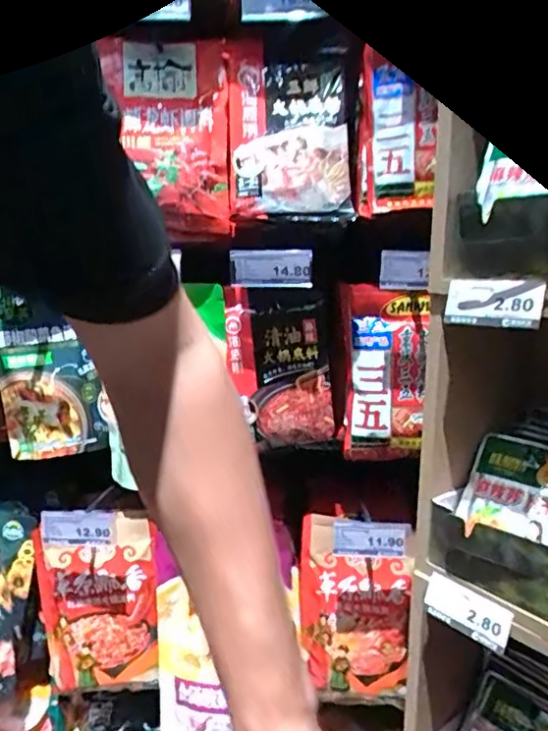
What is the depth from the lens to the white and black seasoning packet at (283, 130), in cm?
67.0
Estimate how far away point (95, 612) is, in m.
0.800
